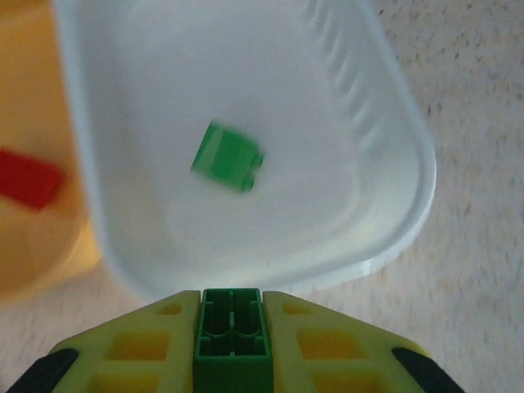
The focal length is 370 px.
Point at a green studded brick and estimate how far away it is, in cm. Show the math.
Pixel: (230, 337)
Endpoints: (195, 341), (269, 341)
Size in the image = 269 - 195 = 74 px
Physical size ≈ 1.4 cm
Distance from the camera = focal length * physical size / size in the image = 370 * 1.4 / 74 = 7.0 cm
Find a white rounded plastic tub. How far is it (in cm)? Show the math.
Pixel: (391, 147)
Endpoints: (74, 128), (411, 95)
Size in the image = sqrt((411 - 74)^2 + (128 - 95)^2) = 339 px
Physical size ≈ 16.8 cm
Distance from the camera = focal length * physical size / size in the image = 370 * 16.8 / 339 = 18.3 cm
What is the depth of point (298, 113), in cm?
23.9
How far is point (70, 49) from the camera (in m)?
0.21
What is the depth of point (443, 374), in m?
0.06
